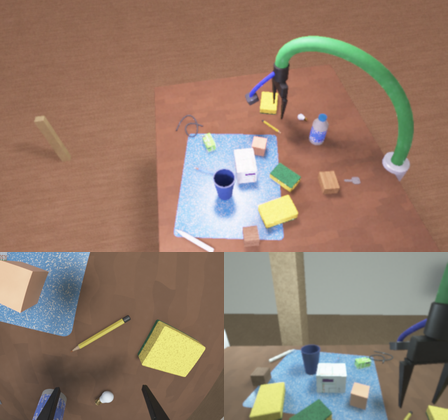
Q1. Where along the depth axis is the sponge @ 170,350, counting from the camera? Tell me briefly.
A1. It's roughly 187 millimetres from the lens.

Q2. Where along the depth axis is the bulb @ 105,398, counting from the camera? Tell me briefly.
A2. It's roughly 237 millimetres from the lens.

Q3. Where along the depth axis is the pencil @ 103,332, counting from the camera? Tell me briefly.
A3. It's roughly 192 millimetres from the lens.

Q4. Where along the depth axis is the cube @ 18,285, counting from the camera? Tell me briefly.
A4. It's roughly 111 millimetres from the lens.

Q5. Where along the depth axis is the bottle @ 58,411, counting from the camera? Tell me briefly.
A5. It's roughly 211 millimetres from the lens.

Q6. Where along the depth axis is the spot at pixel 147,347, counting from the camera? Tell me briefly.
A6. It's roughly 199 millimetres from the lens.

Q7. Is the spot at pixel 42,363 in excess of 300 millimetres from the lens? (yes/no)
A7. No.

